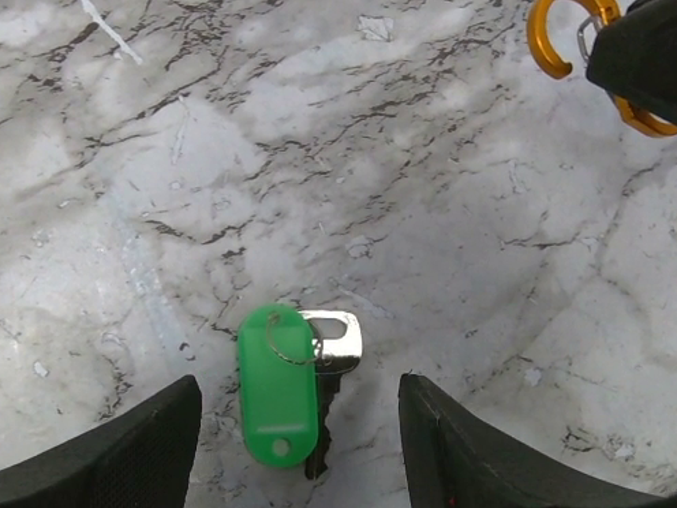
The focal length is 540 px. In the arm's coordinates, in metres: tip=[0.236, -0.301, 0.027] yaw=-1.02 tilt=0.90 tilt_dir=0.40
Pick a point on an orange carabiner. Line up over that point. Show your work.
Orange carabiner: pixel (608, 7)
Going straight down, the gripper lands at: (295, 384)
Gap right in the picture ≈ 0.067 m
Gap up in the picture ≈ 0.092 m
Picture right, in the arm's axes = (cos(yaw), sin(yaw)) = (cos(-1.02), sin(-1.02)) = (0.523, -0.852)
Picture up, in the arm's axes = (-sin(yaw), cos(yaw)) = (0.852, 0.523)
Move = gap right · picture right + gap up · picture up = 0.067 · (0.523, -0.852) + 0.092 · (0.852, 0.523) = (0.113, -0.009) m
New position = tip + move = (0.236, -0.301) + (0.113, -0.009) = (0.349, -0.310) m
Distance to move = √(0.113² + (-0.009)²) = 0.113 m
Already lined up (within 0.02 m)? 0.113 ≥ 0.02, so no
